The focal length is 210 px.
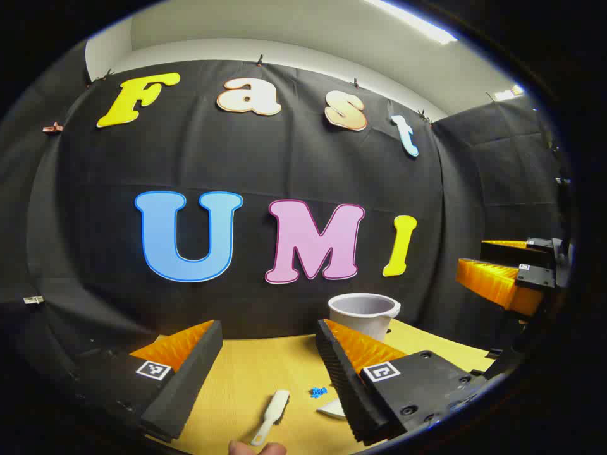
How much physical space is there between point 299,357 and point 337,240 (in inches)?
17.85

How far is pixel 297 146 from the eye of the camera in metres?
0.586

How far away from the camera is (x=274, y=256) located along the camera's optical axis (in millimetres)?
576

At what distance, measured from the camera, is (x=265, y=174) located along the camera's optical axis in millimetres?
550

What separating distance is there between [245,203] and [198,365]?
1.702ft

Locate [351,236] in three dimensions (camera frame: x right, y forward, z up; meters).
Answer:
(0.156, 0.646, -0.033)

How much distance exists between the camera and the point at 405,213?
2.410ft

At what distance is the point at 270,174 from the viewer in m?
0.555

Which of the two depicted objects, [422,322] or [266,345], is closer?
[266,345]

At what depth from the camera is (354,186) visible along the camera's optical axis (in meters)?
0.659

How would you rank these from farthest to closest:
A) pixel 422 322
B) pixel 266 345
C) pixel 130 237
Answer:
pixel 422 322
pixel 266 345
pixel 130 237

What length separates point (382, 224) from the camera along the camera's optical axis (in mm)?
708

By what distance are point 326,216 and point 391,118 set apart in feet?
2.018

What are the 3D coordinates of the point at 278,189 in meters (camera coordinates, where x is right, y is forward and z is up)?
(-0.068, 0.558, 0.121)

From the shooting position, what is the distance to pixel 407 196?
73.9cm

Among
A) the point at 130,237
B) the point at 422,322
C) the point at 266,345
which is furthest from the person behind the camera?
the point at 422,322

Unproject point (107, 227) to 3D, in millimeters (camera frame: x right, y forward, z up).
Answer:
(-586, 396, 6)

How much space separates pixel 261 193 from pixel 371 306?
557 mm

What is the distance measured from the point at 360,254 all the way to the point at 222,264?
1.499 feet

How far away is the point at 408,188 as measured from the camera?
0.737 m

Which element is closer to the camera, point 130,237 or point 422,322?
point 130,237

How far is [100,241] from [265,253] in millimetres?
548

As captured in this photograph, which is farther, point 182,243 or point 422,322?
point 422,322
